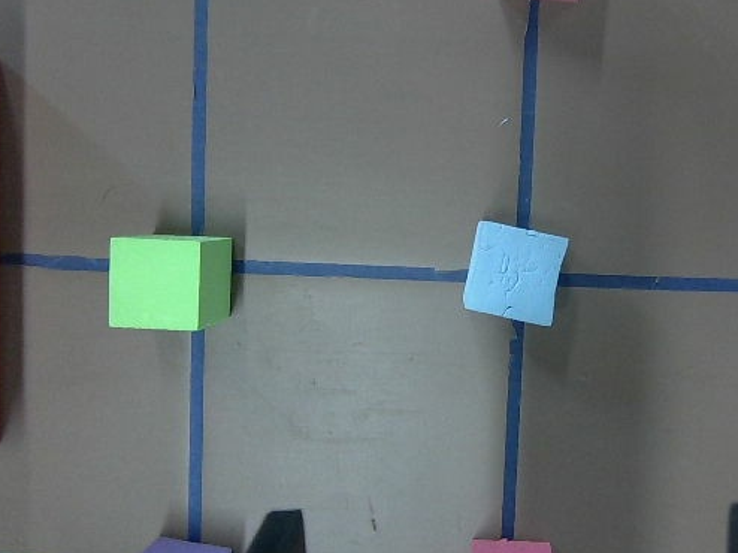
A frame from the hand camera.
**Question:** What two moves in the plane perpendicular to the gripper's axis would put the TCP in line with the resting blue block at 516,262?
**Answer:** Move 1.0 in to the right and 1.3 in up.

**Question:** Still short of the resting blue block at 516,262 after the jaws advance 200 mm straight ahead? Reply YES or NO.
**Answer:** YES

